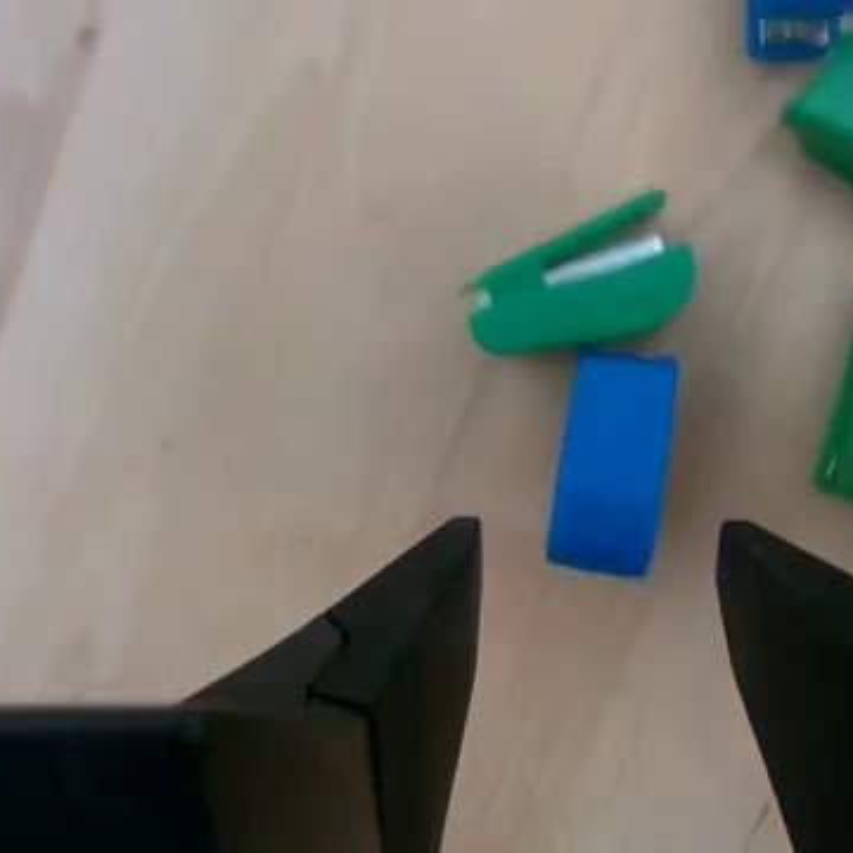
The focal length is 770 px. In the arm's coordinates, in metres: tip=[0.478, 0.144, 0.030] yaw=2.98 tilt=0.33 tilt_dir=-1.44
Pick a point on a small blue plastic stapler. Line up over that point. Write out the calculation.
Small blue plastic stapler: at (614, 463)
Going straight down, the gripper lands at: (610, 537)
Gap right in the picture ~ 0.000 m
Gap up in the picture ~ 0.011 m
Picture right, in the arm's axes = (cos(yaw), sin(yaw)) = (cos(2.98), sin(2.98)) = (-0.987, 0.161)
Picture up, in the arm's axes = (-sin(yaw), cos(yaw)) = (-0.161, -0.987)
Move = gap right * picture right + gap up * picture up = 0.000 * (-0.987, 0.161) + 0.011 * (-0.161, -0.987) = (-0.002, -0.011) m
Target = tip + move = (0.478, 0.144) + (-0.002, -0.011) = (0.476, 0.133) m
Distance to move = sqrt((-0.002)**2 + (-0.011)**2) = 0.011 m
Lined up before moving (within 0.02 m)? 0.011 < 0.02, so yes
